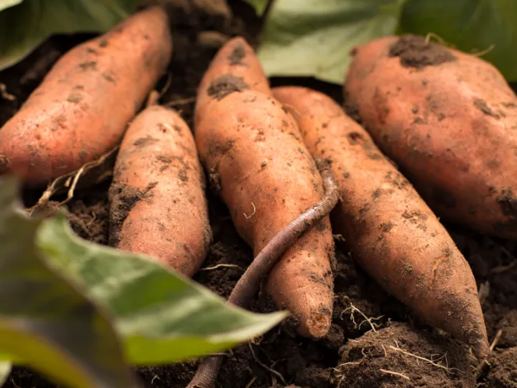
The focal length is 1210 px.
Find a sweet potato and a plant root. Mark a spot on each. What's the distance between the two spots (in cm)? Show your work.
Sweet potato: at (263, 179), depth ≈ 66.8 cm
Plant root: at (236, 299), depth ≈ 63.4 cm
Gap across the image ≈ 6.6 cm
Depth gap = 66.8 − 63.4 = 3.4 cm
Distance = √(gap across the image² + depth gap²) = √(6.6² + 3.4²) = 7.4 cm
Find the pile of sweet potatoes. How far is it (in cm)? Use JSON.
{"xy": [274, 174], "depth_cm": 66.7}
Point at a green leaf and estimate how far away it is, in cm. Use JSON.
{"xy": [8, 291], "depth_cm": 45.4}
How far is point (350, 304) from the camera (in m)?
0.65
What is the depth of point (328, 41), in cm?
79.7
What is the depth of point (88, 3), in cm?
78.4
